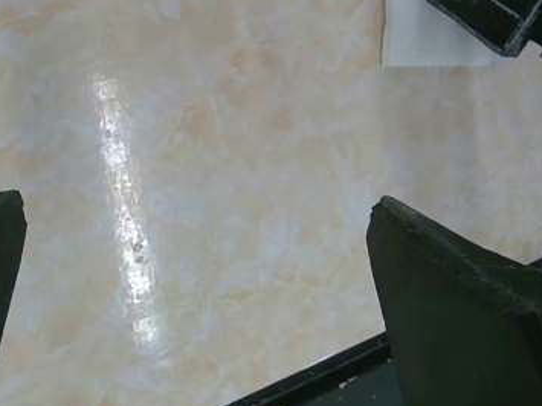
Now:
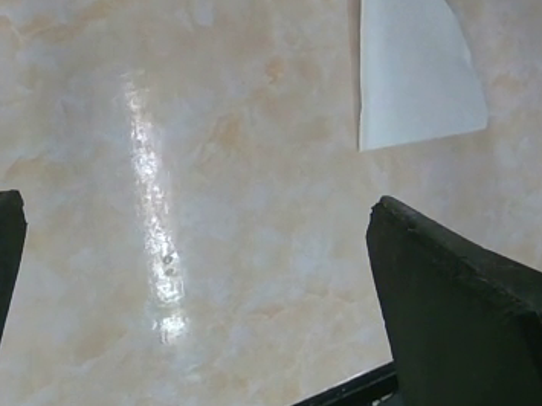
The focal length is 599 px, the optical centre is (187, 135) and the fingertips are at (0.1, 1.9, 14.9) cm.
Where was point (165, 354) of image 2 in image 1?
[136, 341]
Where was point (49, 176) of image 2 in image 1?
[19, 165]
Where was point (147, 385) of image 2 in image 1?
[119, 371]
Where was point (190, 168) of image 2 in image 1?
[158, 157]
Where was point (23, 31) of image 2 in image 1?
out of view
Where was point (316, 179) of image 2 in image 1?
[282, 167]
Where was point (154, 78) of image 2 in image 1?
[122, 69]
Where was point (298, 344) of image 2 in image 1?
[267, 328]
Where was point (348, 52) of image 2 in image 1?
[311, 44]
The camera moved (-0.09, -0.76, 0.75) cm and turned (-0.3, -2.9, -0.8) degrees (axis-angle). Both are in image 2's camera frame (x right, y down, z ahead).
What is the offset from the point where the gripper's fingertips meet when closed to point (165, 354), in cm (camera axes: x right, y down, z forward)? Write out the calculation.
Same point in image 1: (136, 341)
Lens distortion: small
Without the rotation = (136, 341) rotated by (0.3, 2.9, 0.8) degrees = (164, 336)
Shift in y = 336 - 354 = -18 px
Pixels from centre = 336 - 135 = 201 px
Depth = (focal length × move down - pixels from centre × move ahead) / shift = (599 × (-0.76) - 201 × 0.75) / (-18) = (-455.24 - 150.75) / (-18) = -605.99 / (-18) = 33.7 cm
Right of the camera = (x - centre x) × depth / focal length = (165 - 187) × 33.7 / 599 = -1.2 cm
Down from the camera = (y - centre y) × depth / focal length = (354 - 135) × 33.7 / 599 = 12.3 cm
From the fingertips = (right, down, depth) - fingertips = (-1.2, 12.3, 33.7) - (0.1, 1.9, 14.9) = (-1.3, 10.4, 18.8) cm
Between the fingers? no
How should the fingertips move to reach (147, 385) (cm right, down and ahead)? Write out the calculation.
Same point in image 1: (119, 371)
Lens distortion: small
Without the rotation = (119, 371) rotated by (0.3, 2.9, 0.8) degrees = (146, 366)
Shift in y = 366 - 385 = -19 px
Pixels from centre = 366 - 135 = 231 px
Depth = (focal length × move down - pixels from centre × move ahead) / shift = (599 × (-0.76) - 231 × 0.75) / (-19) = (-455.24 - 173.25) / (-19) = -628.49 / (-19) = 33.1 cm
Right of the camera = (x - centre x) × depth / focal length = (147 - 187) × 33.1 / 599 = -2.2 cm
Down from the camera = (y - centre y) × depth / focal length = (385 - 135) × 33.1 / 599 = 13.8 cm
From the fingertips = (right, down, depth) - fingertips = (-2.2, 13.8, 33.1) - (0.1, 1.9, 14.9) = (-2.3, 11.9, 18.2) cm
Between the fingers? no
